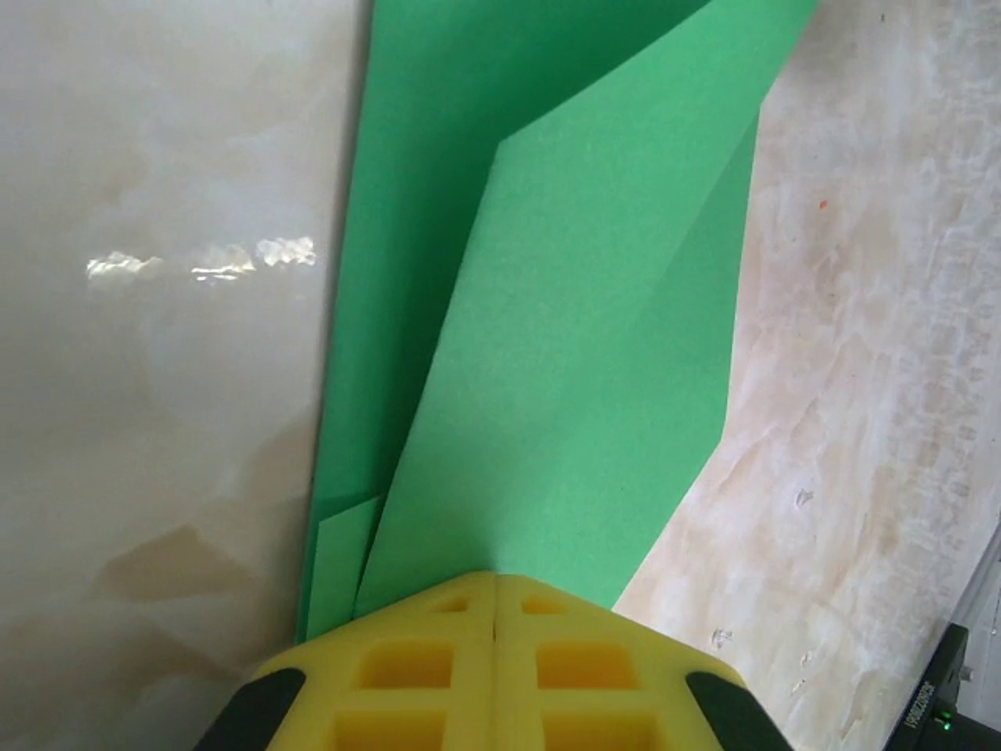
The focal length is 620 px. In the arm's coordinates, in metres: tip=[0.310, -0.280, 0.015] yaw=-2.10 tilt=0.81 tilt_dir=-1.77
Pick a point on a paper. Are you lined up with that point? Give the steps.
Paper: pixel (637, 355)
Going straight down, the gripper lands at: (484, 598)
Gap right in the image ≈ 0.034 m
Gap up in the image ≈ 0.035 m
Image right, in the arm's axes = (cos(yaw), sin(yaw)) = (cos(-2.10), sin(-2.10)) = (-0.505, -0.863)
Image up, in the arm's axes = (-sin(yaw), cos(yaw)) = (0.863, -0.505)
Move = gap right × image right + gap up × image up = 0.034 × (-0.505, -0.863) + 0.035 × (0.863, -0.505) = (0.013, -0.047) m
Target = tip + move = (0.310, -0.280) + (0.013, -0.047) = (0.323, -0.327) m
Length of the move = √(0.013² + (-0.047)²) = 0.049 m
Lined up (within 0.02 m)? 0.049 ≥ 0.02, so no
